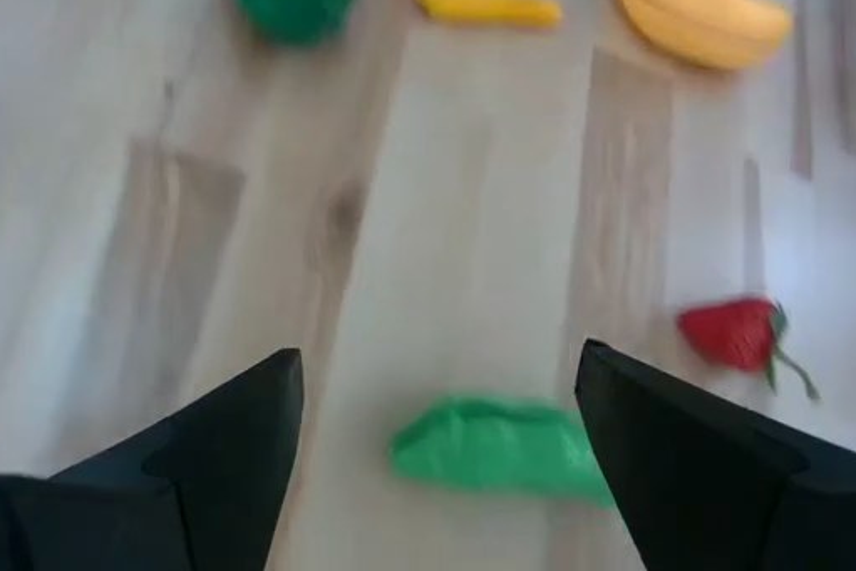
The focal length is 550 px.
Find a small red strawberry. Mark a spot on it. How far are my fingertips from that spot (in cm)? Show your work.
Where the fingertips would meet: pixel (437, 370), depth ≈ 11.0 cm
Small red strawberry: pixel (734, 329), depth ≈ 21.1 cm
Ahead = object depth − fingertip depth = 21.1 − 11.0 = 10.1 cm
Right of the fingertips ≈ 12.6 cm
Down from the fingertips ≈ 0.2 cm
Total distance = √(ahead² + right² + down²) = √(10.1² + 12.6² + 0.2²) = 16.1 cm
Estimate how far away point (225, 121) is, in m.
0.19
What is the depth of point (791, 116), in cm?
28.3
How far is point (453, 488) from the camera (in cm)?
18.8
